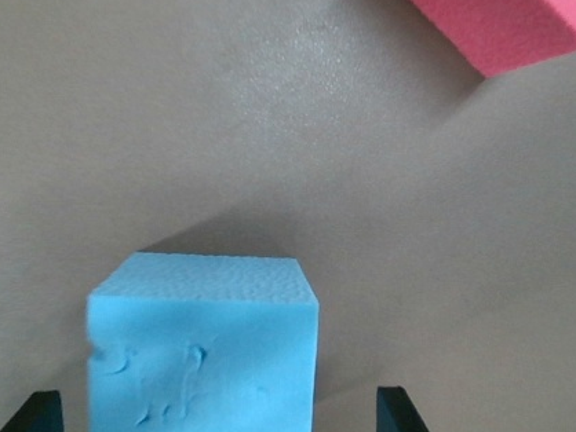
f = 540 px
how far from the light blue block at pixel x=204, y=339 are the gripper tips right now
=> approximately 0.036 m
